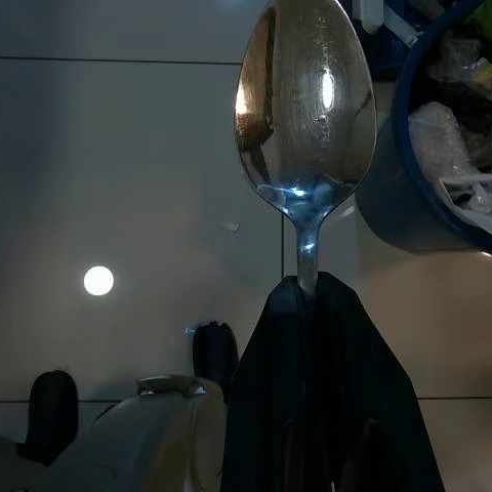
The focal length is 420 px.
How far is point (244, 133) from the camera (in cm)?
12.3
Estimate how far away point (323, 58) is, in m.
0.116
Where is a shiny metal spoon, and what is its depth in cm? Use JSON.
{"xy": [303, 105], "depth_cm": 11.7}
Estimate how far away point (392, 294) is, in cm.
65.6
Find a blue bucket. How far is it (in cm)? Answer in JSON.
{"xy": [424, 215], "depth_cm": 41.9}
